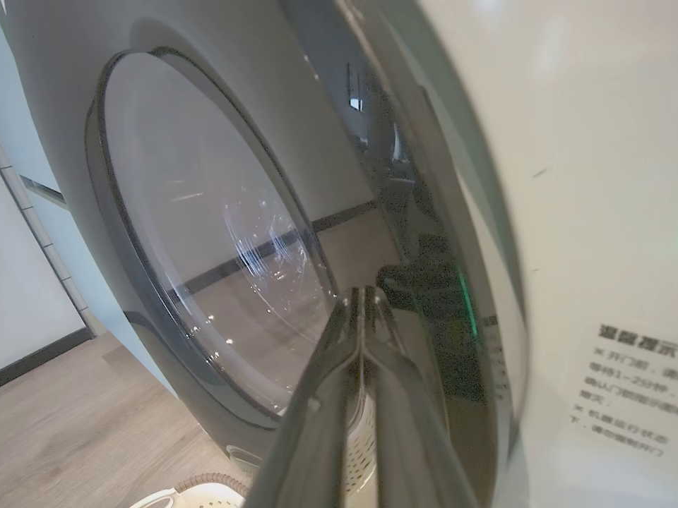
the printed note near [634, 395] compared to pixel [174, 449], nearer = The printed note near [634, 395]
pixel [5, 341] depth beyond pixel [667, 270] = 0.897 metres
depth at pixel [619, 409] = 0.090 metres
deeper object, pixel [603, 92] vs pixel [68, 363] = Pixel [68, 363]
